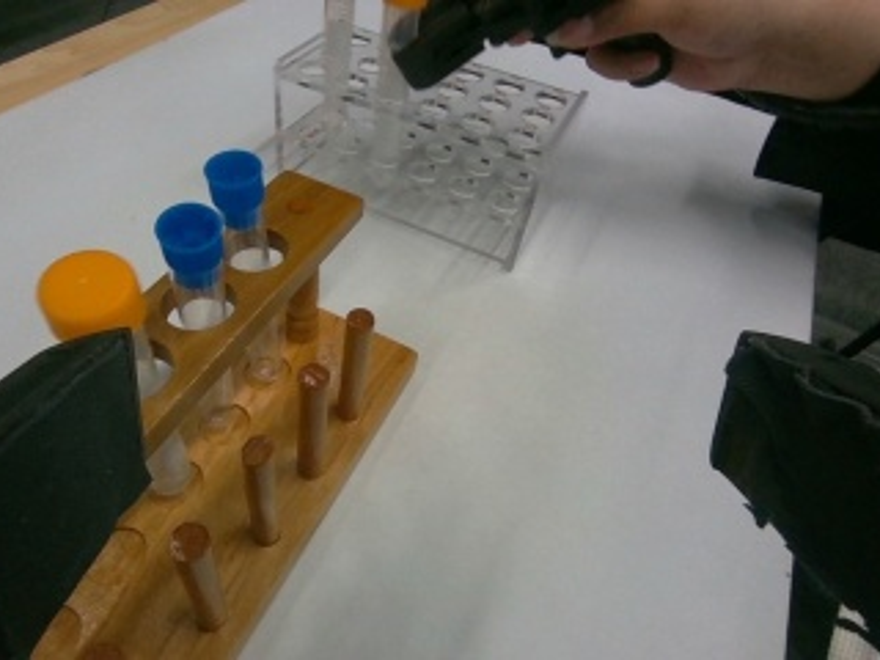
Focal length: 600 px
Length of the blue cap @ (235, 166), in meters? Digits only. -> 0.02
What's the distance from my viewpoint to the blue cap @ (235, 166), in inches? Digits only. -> 7
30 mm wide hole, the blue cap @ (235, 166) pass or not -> yes
